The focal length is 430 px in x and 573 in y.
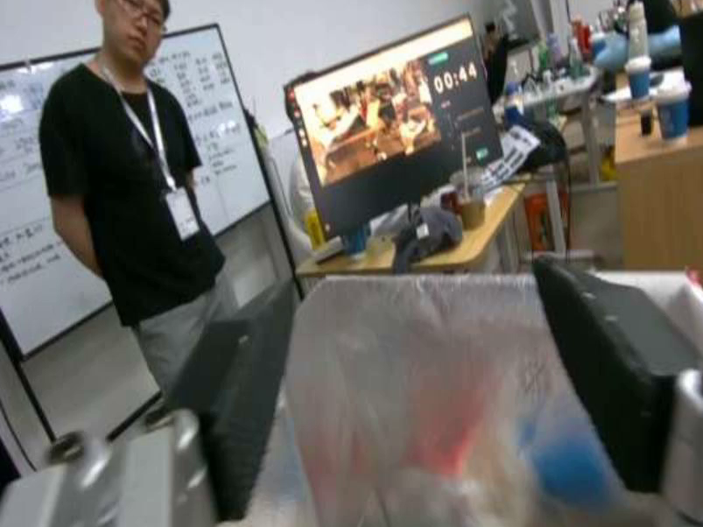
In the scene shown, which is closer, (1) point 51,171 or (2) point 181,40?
(1) point 51,171

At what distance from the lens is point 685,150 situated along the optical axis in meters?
1.083

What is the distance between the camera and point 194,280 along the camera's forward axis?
1449 millimetres

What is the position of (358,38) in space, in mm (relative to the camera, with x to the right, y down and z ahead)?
(64, -1396, 3537)

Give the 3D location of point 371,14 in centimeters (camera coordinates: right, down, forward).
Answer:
(18.0, -161.2, 367.0)

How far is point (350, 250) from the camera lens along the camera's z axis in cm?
139.7

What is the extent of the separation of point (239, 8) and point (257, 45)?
0.636ft

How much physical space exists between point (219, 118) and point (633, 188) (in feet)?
7.039

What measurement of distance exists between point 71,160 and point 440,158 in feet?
3.465

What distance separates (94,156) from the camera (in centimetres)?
125.3

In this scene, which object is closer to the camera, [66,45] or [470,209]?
[470,209]

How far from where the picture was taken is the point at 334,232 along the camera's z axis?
1286 mm

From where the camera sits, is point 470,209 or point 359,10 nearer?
point 470,209

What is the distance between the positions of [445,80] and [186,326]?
40.15 inches

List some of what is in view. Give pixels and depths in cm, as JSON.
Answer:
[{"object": "person", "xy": [133, 186], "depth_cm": 131.3}]

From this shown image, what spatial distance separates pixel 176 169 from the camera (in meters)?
1.441

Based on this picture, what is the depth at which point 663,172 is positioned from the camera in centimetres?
112.5

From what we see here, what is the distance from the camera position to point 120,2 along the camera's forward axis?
1.242 m
